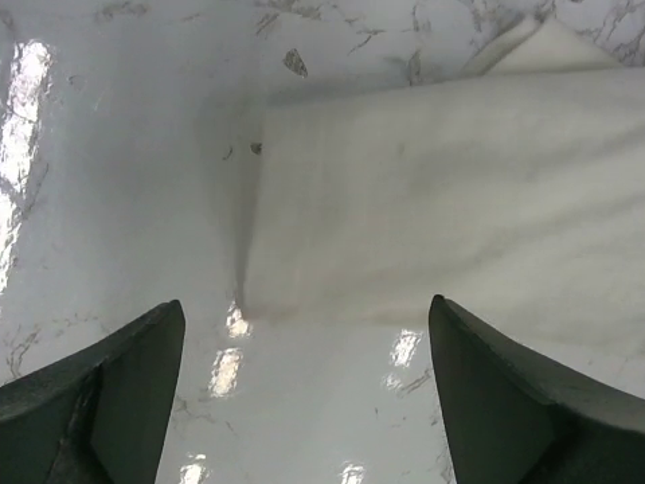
In terms of distance to the camera, between the point at (591, 120) and the point at (22, 428) the larger belongs to the point at (591, 120).
The point at (286, 245) appears at a camera distance of 0.212 m.
The camera sees the point at (363, 59) at a depth of 0.200 m.
The depth at the point at (495, 141) is 0.230 m.
From where the picture was taken, the point at (214, 365) is about 0.217 m away.
The actual distance between the point at (286, 245) and the point at (495, 141) is close to 0.101 m.
The z-distance from the camera to the point at (116, 258) is 0.191 m.
